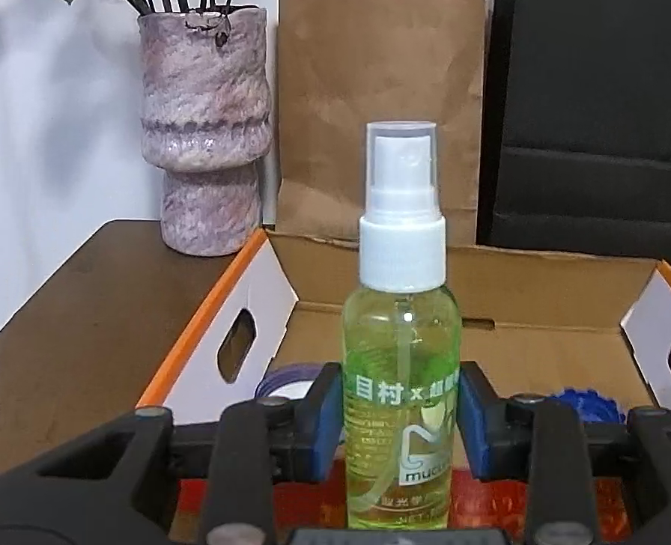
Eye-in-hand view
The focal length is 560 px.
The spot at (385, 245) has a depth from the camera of 13.0 centimeters.
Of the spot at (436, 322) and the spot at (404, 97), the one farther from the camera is the spot at (404, 97).
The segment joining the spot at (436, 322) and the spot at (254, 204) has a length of 45.9 centimeters.
